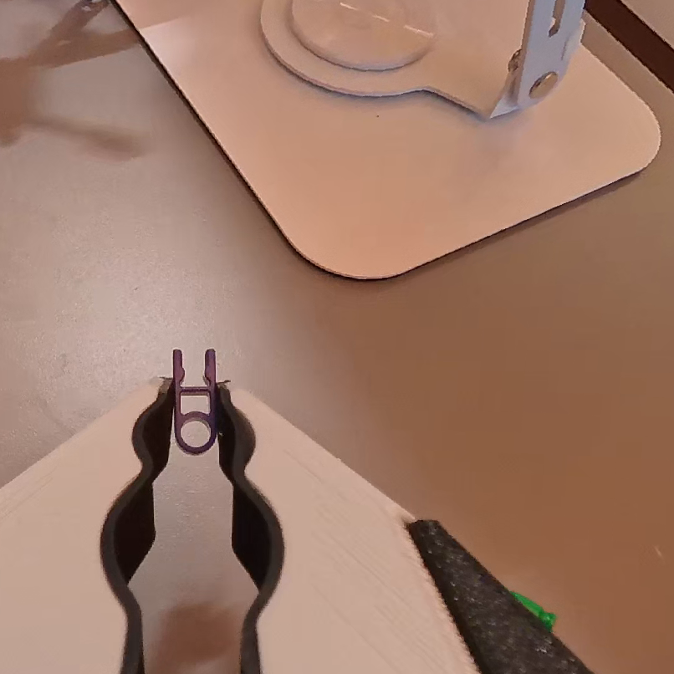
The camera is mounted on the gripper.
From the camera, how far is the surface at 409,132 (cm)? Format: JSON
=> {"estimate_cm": 29.6}
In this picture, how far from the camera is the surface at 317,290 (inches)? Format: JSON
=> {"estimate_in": 9.7}
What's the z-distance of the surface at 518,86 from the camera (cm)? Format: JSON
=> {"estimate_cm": 28.7}
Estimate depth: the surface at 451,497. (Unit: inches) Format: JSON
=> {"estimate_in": 8.4}
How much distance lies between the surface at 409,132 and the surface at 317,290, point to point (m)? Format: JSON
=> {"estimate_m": 0.086}
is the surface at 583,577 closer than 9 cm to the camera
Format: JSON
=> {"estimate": false}
